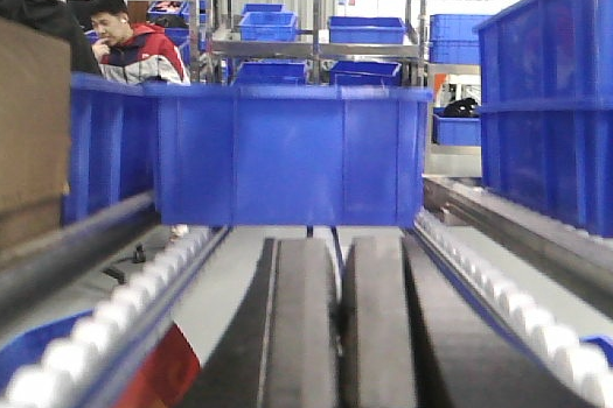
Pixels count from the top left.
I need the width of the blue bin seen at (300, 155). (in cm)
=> About 17.4 cm
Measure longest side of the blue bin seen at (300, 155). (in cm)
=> About 33.1 cm
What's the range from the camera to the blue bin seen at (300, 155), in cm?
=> About 71.4 cm
